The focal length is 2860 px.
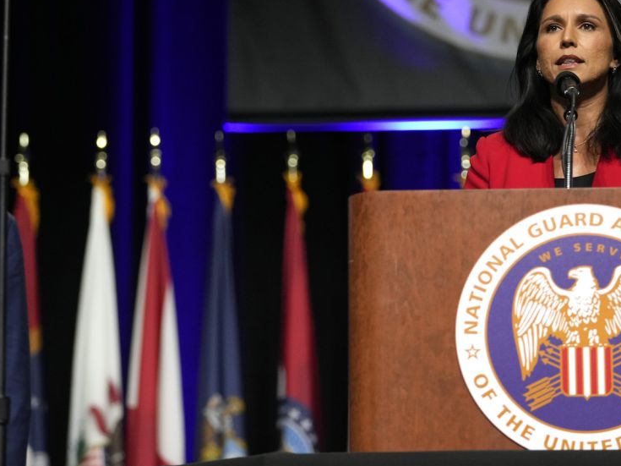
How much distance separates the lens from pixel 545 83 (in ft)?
17.5

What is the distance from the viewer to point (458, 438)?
357 centimetres

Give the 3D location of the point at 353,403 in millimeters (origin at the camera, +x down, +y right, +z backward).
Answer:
(222, 56, -3732)

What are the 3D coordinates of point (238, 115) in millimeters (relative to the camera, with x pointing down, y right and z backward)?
(-408, -249, -9938)

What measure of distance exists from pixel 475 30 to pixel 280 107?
72 centimetres

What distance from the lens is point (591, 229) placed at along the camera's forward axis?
3600 mm

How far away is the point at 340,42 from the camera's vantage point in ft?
32.8

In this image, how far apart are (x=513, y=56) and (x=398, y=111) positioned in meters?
0.45

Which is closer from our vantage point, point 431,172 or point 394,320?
point 394,320

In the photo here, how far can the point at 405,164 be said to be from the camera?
1101cm

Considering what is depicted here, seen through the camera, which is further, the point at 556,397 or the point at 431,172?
the point at 431,172

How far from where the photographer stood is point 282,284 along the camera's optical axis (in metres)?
10.9

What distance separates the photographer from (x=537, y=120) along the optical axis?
5.12 m

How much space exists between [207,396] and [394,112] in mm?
1286

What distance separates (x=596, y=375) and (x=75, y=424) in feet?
22.9

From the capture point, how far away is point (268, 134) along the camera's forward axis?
11.1 metres

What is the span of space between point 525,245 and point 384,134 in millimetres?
7462

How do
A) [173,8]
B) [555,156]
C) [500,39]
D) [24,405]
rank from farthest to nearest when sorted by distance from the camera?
[173,8] > [500,39] > [24,405] > [555,156]

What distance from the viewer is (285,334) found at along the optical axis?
10.4m

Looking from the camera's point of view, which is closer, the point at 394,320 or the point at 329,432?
the point at 394,320

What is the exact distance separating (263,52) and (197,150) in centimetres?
138

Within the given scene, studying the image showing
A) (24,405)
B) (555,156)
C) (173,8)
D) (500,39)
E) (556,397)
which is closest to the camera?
(556,397)

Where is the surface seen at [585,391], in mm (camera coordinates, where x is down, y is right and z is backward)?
(193, 336, -3511)
